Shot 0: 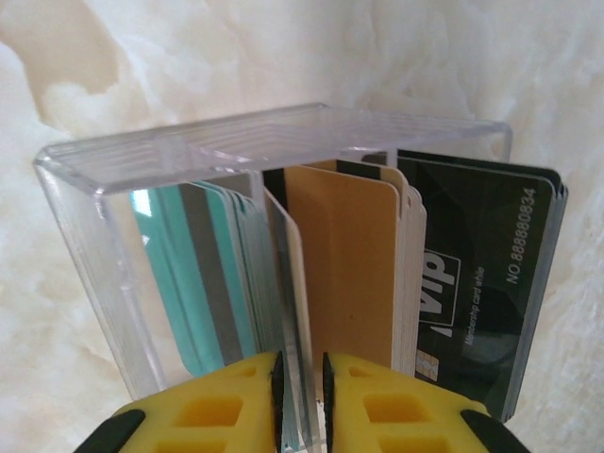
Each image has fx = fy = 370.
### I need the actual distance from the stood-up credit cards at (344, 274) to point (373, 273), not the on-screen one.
0.9 cm

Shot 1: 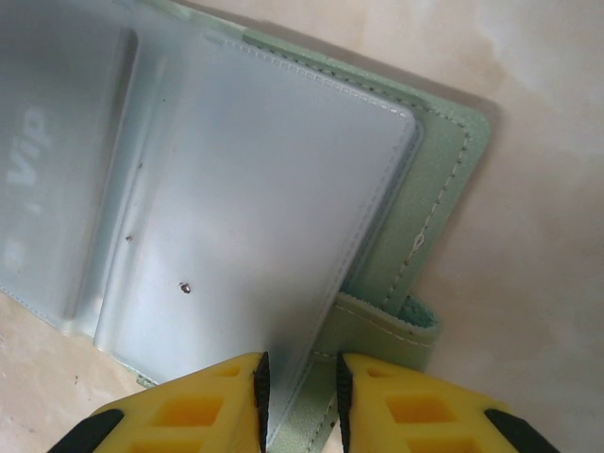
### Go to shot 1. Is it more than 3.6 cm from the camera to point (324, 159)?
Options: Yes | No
Yes

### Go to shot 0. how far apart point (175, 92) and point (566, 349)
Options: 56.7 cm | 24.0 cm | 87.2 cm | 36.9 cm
36.9 cm

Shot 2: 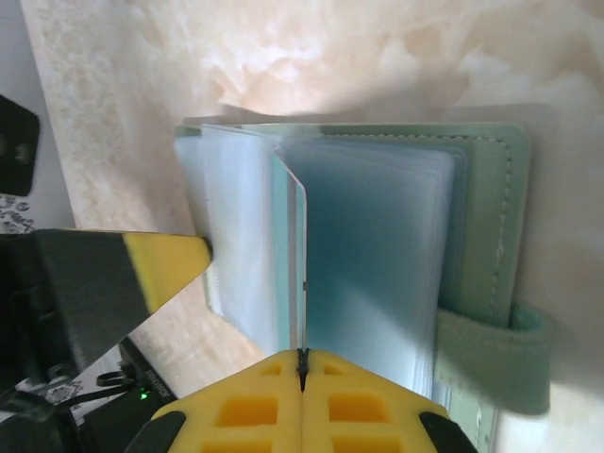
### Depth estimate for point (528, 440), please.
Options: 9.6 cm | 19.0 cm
9.6 cm

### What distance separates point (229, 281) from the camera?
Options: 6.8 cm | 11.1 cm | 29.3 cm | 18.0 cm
18.0 cm

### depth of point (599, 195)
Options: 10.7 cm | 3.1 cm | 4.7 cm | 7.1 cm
7.1 cm

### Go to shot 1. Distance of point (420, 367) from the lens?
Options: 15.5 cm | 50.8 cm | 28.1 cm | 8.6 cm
8.6 cm

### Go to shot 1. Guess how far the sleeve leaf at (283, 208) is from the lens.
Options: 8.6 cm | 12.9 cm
8.6 cm

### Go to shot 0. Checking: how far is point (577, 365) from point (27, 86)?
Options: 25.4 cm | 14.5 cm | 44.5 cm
44.5 cm

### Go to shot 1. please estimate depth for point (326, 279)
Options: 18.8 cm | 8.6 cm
8.6 cm

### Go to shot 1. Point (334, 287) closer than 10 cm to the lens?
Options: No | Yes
Yes

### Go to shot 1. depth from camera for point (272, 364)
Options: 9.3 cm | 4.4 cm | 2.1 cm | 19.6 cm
9.3 cm

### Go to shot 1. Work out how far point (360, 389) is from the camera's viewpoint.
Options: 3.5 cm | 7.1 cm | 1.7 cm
7.1 cm

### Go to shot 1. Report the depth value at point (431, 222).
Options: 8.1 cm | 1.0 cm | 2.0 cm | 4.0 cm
8.1 cm

